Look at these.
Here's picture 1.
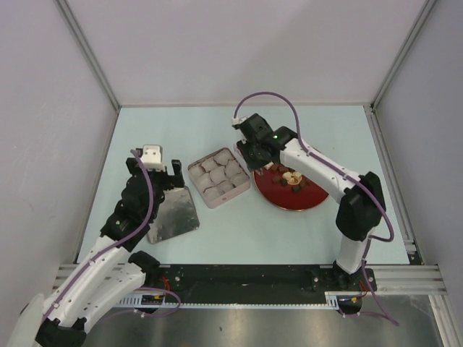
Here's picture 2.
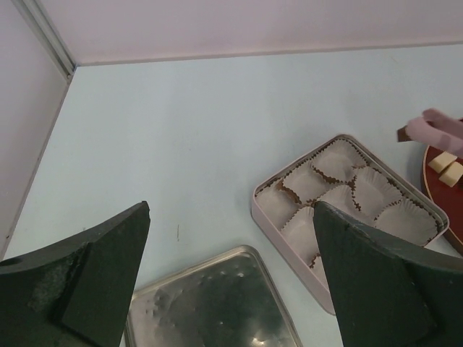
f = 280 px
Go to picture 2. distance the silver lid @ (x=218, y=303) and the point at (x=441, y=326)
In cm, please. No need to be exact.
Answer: ~32 cm
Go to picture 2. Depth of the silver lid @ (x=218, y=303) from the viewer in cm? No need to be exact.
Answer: About 34 cm.
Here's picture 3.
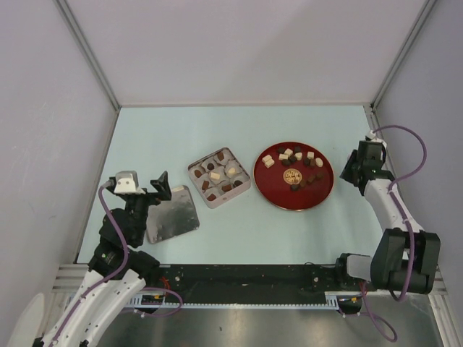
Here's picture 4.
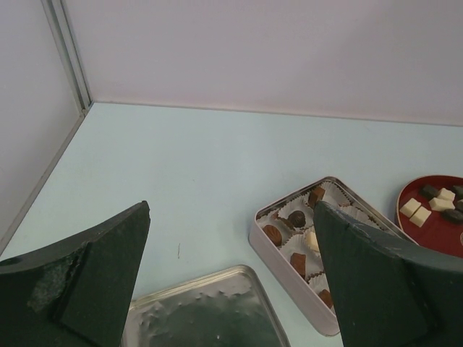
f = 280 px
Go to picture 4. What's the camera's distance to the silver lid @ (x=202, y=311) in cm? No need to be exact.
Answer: It's 36 cm away.
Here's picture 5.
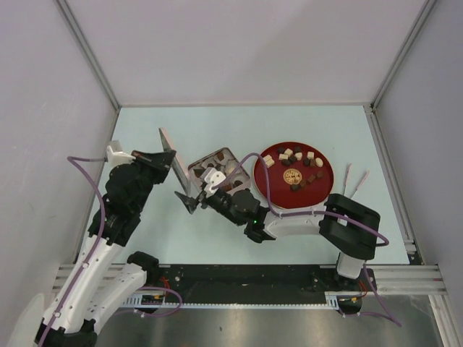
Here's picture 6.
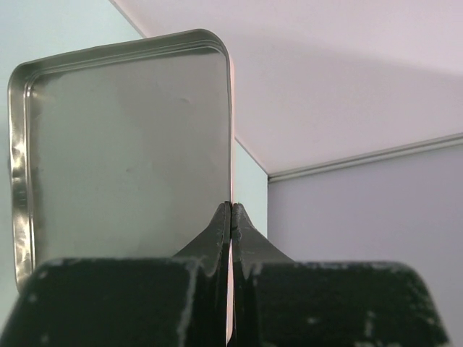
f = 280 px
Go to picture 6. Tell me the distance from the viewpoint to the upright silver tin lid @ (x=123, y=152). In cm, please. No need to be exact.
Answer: Depth: 22 cm.
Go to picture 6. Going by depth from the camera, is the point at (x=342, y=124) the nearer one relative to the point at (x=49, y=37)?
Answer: no
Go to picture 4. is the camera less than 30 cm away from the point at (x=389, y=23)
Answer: no
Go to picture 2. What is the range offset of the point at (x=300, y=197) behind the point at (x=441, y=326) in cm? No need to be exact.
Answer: The gap is 34 cm.
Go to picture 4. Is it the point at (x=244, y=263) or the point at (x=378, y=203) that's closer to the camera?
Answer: The point at (x=244, y=263) is closer to the camera.
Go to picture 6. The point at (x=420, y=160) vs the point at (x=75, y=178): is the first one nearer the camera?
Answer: no
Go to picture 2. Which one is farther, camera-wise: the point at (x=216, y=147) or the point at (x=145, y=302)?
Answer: I think the point at (x=216, y=147).
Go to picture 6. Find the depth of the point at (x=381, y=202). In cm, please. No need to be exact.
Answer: The point at (x=381, y=202) sits about 90 cm away.
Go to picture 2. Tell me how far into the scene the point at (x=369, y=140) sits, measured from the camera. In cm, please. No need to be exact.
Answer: 47 cm or so.
